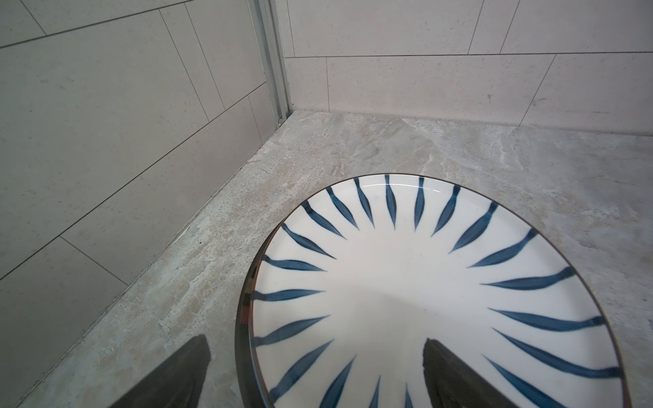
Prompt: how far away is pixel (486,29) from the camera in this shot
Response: 11.6 inches.

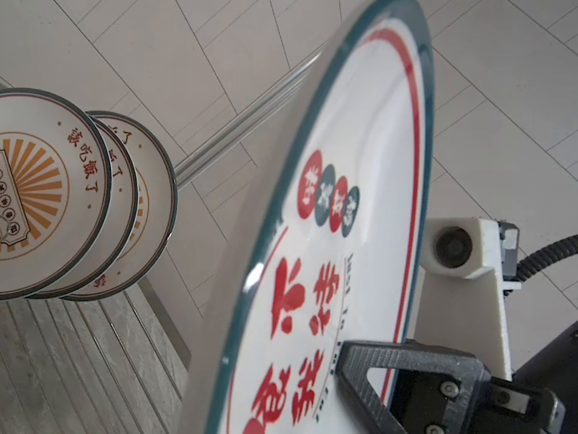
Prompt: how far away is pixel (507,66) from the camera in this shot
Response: 34.8 inches.

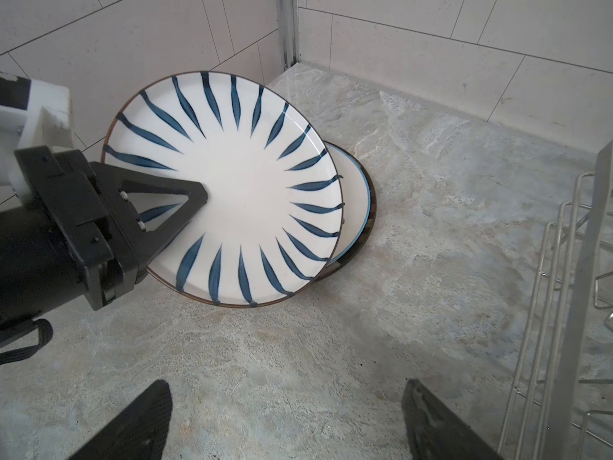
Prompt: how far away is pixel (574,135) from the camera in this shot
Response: 16.0 inches.

